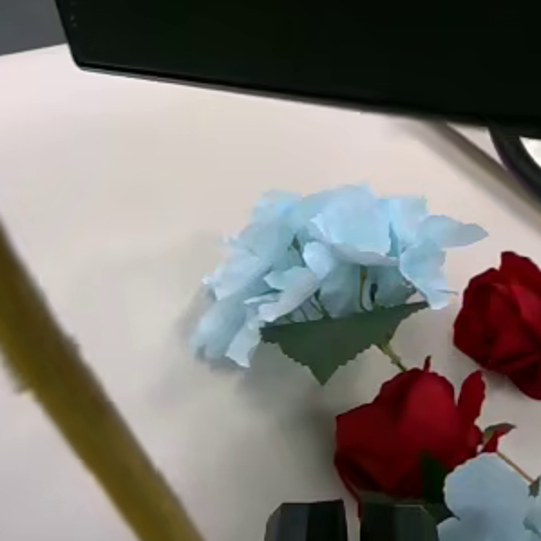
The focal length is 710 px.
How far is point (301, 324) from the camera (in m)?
0.338
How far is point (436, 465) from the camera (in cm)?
32.0
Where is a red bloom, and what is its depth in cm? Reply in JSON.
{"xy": [406, 433], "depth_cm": 33.3}
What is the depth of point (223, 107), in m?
0.585
